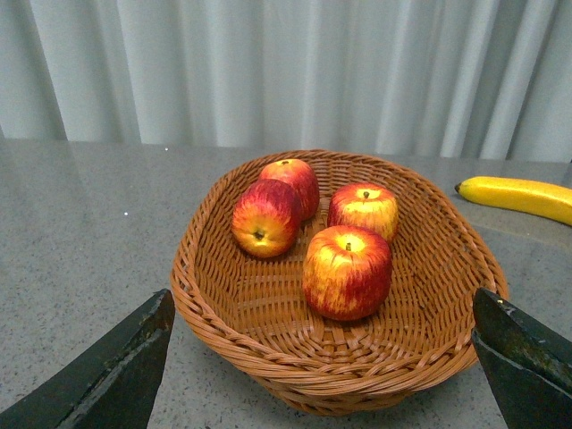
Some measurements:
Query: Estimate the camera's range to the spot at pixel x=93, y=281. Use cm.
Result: 33.8 centimetres
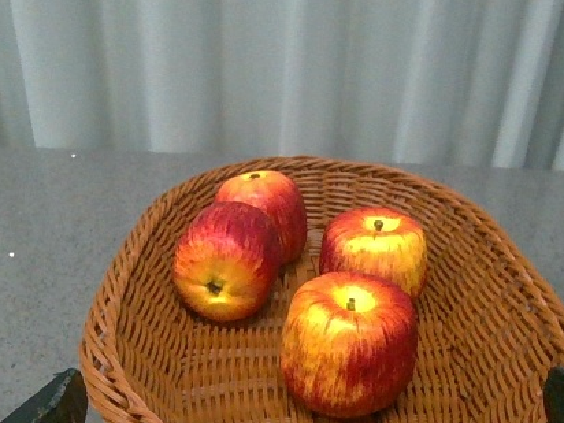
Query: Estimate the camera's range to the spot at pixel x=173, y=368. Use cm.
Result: 29.6 centimetres
